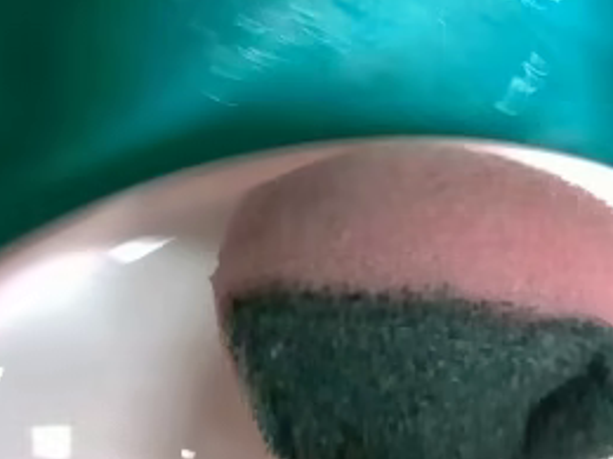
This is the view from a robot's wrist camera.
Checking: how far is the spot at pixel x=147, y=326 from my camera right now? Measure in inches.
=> That's 4.6 in.
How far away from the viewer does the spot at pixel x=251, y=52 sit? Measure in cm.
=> Roughly 10.7 cm.
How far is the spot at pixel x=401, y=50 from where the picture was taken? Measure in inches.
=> 4.3 in, roughly.
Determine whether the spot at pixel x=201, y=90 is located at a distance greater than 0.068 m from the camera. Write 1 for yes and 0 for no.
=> 1
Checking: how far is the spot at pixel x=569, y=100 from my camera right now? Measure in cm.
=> The camera is 11.5 cm from the spot at pixel x=569, y=100.
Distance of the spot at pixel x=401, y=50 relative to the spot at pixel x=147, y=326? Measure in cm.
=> They're about 5.5 cm apart.
